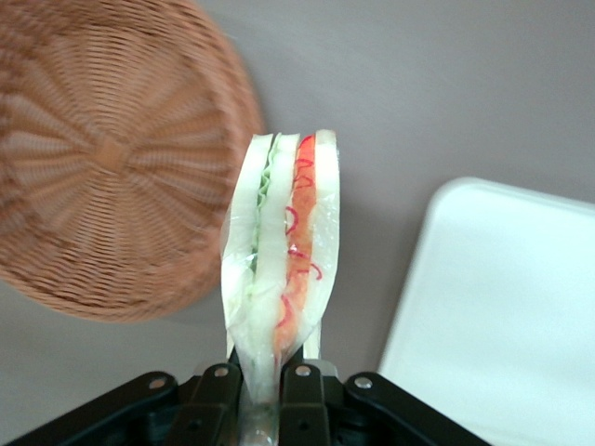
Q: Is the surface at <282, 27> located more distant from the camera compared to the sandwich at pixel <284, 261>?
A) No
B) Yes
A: B
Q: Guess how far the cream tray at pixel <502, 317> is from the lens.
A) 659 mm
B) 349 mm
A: B
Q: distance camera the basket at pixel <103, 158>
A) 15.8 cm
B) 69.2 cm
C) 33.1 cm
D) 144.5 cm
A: C
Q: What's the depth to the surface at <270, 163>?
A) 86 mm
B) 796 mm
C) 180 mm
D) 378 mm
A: C
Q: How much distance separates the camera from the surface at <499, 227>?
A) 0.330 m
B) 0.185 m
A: A
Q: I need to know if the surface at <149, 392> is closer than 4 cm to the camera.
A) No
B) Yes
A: A
